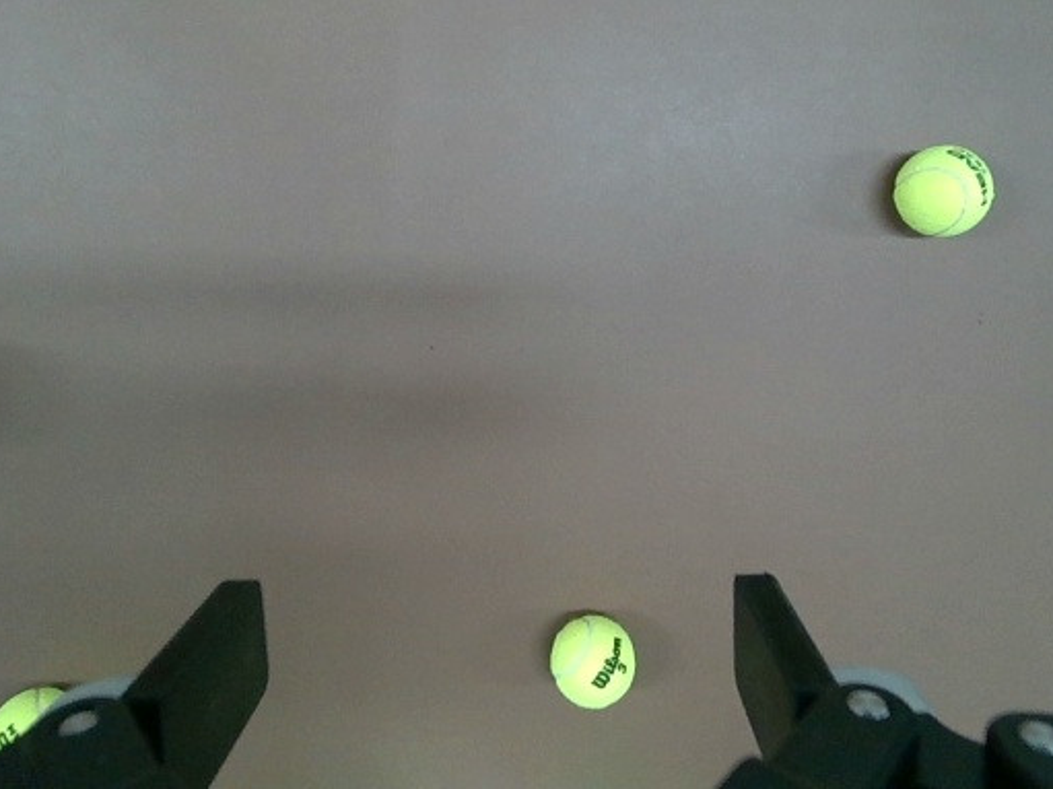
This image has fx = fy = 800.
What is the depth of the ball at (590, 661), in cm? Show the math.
Actual size ≈ 6.8 cm
Endpoints: (549, 661), (635, 661)
Size in the image = 635 − 549 = 86 px
Depth = focal length × actual size ÷ size in the image = 800 × 6.8 ÷ 86 = 63.3 cm
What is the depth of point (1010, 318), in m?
0.624
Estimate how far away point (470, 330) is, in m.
0.628
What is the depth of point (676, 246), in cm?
61.7
